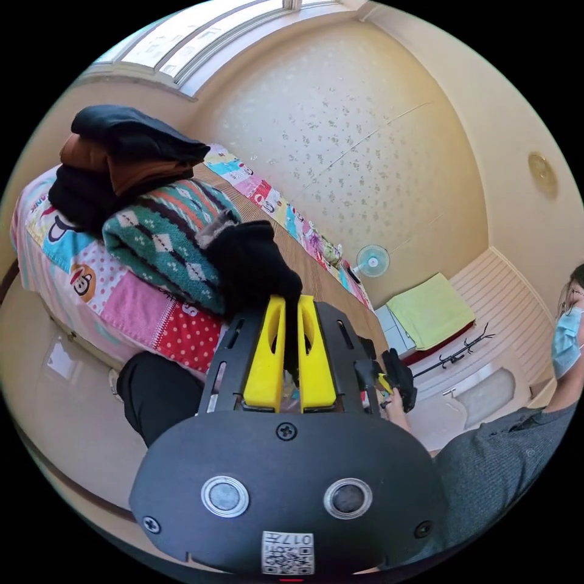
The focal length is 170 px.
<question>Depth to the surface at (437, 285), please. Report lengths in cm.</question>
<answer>223.8 cm</answer>
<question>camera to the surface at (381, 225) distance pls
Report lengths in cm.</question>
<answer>185.9 cm</answer>
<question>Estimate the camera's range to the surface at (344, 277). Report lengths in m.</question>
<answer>1.681 m</answer>
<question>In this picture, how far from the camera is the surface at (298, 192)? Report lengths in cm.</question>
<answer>163.6 cm</answer>
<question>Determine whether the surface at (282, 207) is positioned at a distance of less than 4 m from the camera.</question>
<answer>yes</answer>
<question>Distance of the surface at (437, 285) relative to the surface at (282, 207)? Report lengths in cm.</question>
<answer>266.0 cm</answer>
